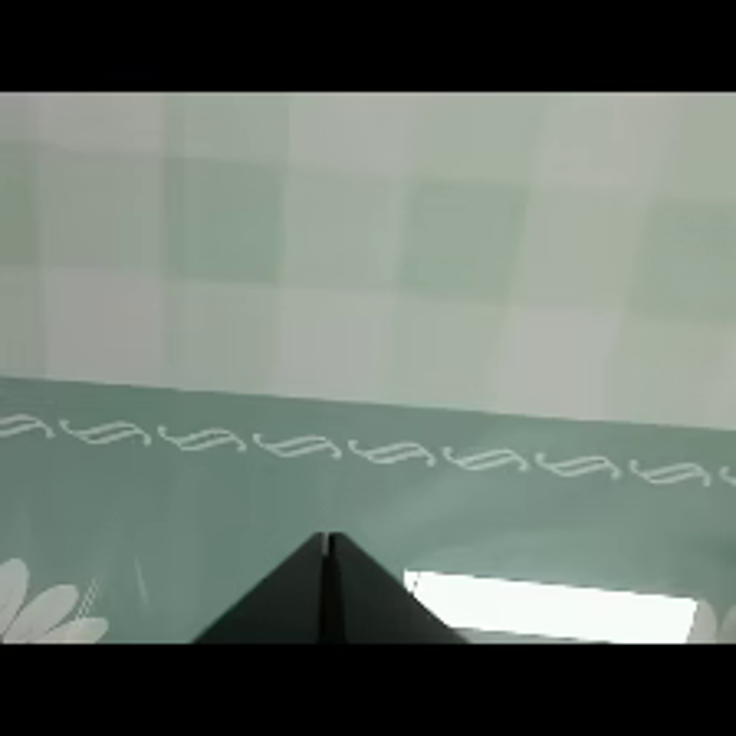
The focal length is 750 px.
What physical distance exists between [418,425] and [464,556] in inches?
2.59

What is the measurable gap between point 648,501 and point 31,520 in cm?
25.4

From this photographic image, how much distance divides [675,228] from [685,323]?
0.036 metres

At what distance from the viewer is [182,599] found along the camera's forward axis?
32.4 cm

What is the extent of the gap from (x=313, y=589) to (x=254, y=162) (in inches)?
6.08

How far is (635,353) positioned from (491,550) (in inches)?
3.93

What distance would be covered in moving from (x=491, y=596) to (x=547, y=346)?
0.115 metres

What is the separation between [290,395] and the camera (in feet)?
0.935

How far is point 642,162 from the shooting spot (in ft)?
0.833

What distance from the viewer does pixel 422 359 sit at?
0.281 meters

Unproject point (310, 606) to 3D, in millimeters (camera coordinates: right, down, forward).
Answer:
(-2, 39, 149)

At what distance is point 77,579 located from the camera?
0.320 meters

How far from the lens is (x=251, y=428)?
0.964ft

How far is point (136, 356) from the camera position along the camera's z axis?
0.914 feet

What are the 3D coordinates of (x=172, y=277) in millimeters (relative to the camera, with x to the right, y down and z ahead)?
(-52, -47, 267)

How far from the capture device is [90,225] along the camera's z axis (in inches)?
10.22

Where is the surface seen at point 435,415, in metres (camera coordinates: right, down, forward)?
(0.045, 0.003, 0.294)

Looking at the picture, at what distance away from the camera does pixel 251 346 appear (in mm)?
278
